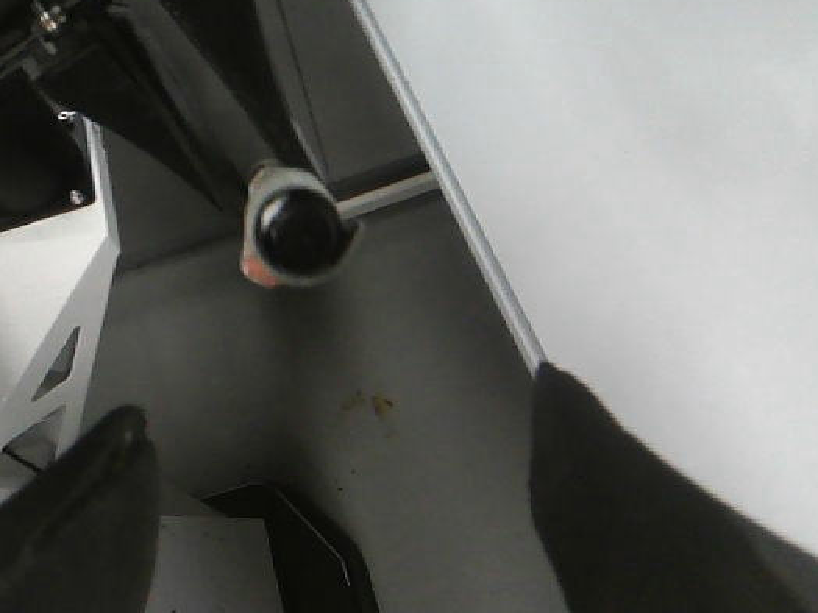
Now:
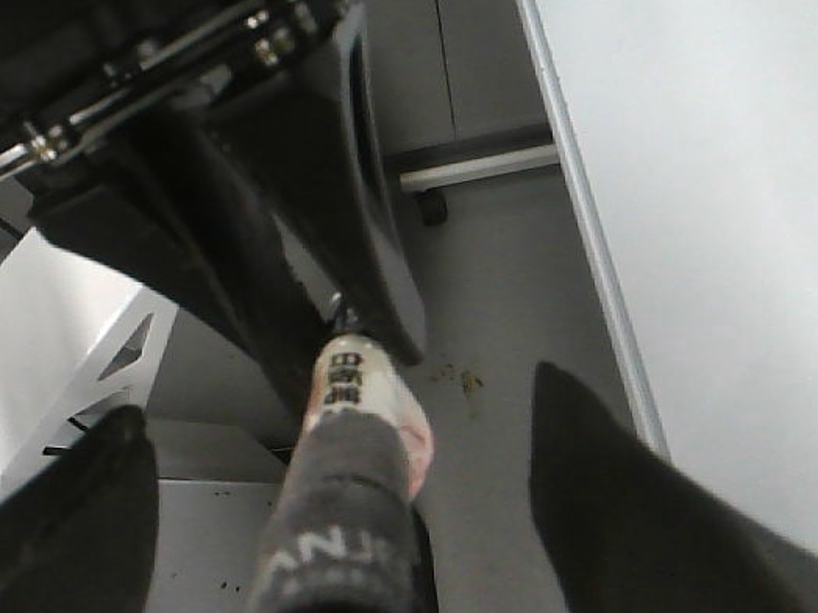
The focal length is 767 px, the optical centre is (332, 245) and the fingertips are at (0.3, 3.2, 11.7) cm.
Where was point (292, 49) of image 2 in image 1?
out of view
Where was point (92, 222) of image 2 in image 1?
[92, 79]
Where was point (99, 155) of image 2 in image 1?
[83, 28]
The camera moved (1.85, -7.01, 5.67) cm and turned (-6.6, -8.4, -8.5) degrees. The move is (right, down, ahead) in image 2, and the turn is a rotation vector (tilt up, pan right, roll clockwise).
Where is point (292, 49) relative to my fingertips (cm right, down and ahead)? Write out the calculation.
In image 1: out of view, so can't triangulate
Depth by eye ≈ 12.3 cm
Right of the camera = (x - centre x) * depth / focal length = (292 - 332) * 12.3 / 767 = -0.6 cm
Down from the camera = (y - centre y) * depth / focal length = (49 - 245) * 12.3 / 767 = -3.1 cm
Offset = (right, down, depth) - fingertips = (-0.6, -3.1, 12.3) - (0.3, 3.2, 11.7) = (-0.9, -6.3, 0.6) cm
Would closing now pinch that exact spot? no
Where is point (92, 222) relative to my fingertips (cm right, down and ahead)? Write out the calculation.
In image 1: (92, 79)
Lens distortion: small
Without the rotation = (92, 79) rotated by (6.6, 8.4, 8.5) degrees = (238, -35)
Disparity in y = -35 - 222 = -257 px
Pixels from centre = -35 - 245 = -280 px
Depth = (focal length * move down - pixels from centre * move ahead) / disparity = (767 * (-7.01) - (-280) * 5.67) / (-257) = (-5376.67 - (-1587.6)) / (-257) = -3789.07 / (-257) = 14.7 cm
Right of the camera = (x - centre x) * depth / focal length = (92 - 332) * 14.7 / 767 = -4.6 cm
Down from the camera = (y - centre y) * depth / focal length = (222 - 245) * 14.7 / 767 = -0.4 cm
Offset = (right, down, depth) - fingertips = (-4.6, -0.4, 14.7) - (0.3, 3.2, 11.7) = (-4.9, -3.6, 3.0) cm
Would closing now pinch that exact spot? no
